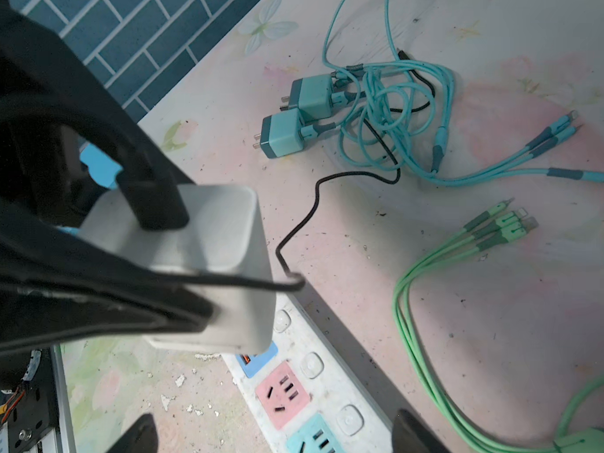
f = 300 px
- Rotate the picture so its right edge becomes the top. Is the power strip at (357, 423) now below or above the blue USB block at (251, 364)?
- Above.
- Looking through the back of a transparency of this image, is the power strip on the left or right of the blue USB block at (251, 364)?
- Left.
